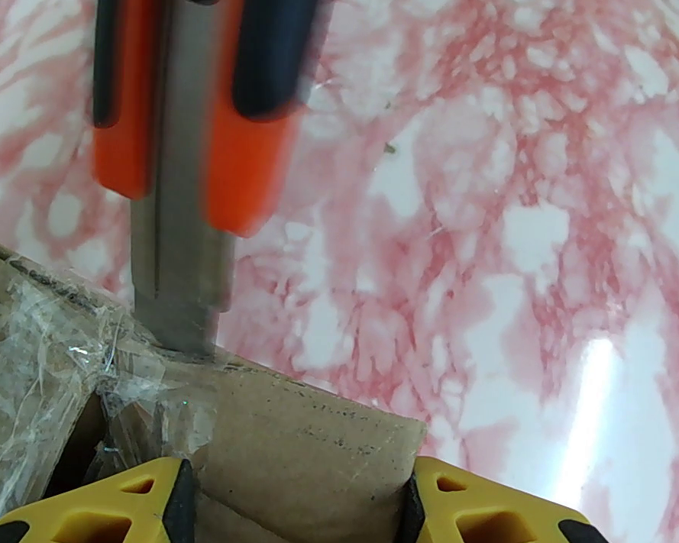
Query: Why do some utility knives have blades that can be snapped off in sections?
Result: Snapping off a dull section exposes a fresh, sharp edge.
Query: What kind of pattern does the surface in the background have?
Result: It has a blotchy, marble-like pattern in pink and white.
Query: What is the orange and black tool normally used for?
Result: Cutting things open
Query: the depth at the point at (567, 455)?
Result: I'd say 235 mm.
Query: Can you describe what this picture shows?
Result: An orange and black utility knife is touching the edge of a taped cardboard box, with yellow gripper fingers at the bottom and a pink and white marbled surface behind.
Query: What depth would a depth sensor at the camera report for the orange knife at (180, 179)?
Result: I'd say 72 mm.
